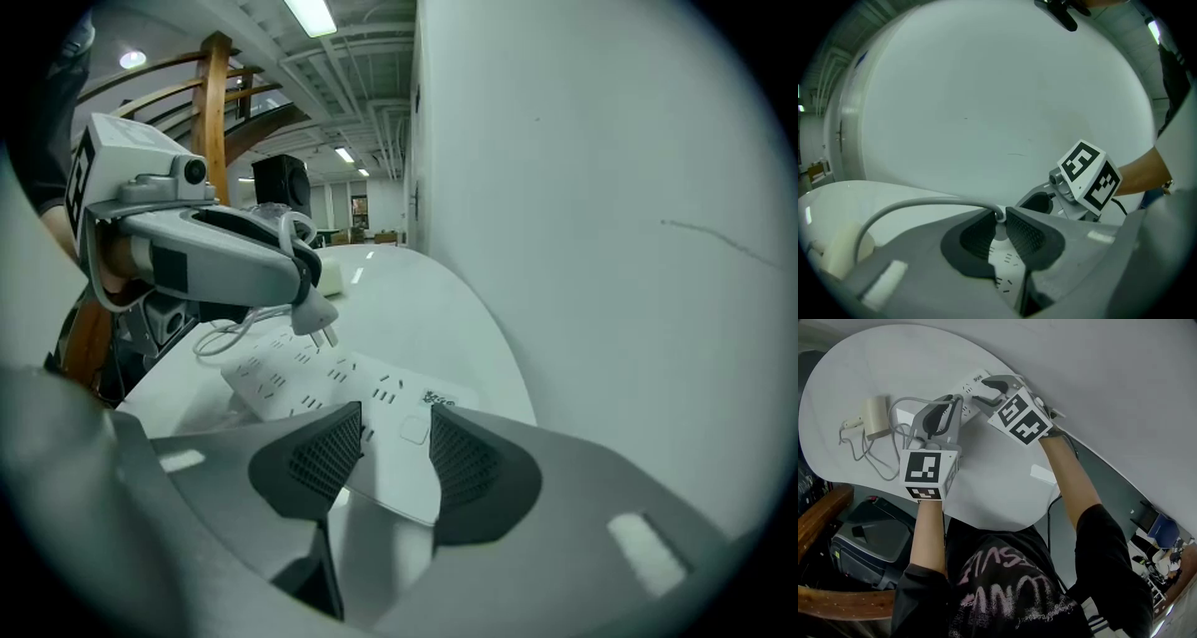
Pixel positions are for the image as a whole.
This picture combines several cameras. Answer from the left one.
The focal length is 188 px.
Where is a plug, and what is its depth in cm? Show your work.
Location: (312, 311)
Edges: (304, 334), (331, 306)
Apparent span = √((331 - 304)² + (334 - 306)²) = 39 px
Real span ≈ 2.2 cm
Distance from the camera = focal length · real span / apparent span = 188 · 2.2 / 39 = 10.6 cm
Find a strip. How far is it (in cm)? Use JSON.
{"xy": [312, 373], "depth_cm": 14.5}
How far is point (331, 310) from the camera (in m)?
0.11
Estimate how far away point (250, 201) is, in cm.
342.9
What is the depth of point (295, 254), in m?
0.10
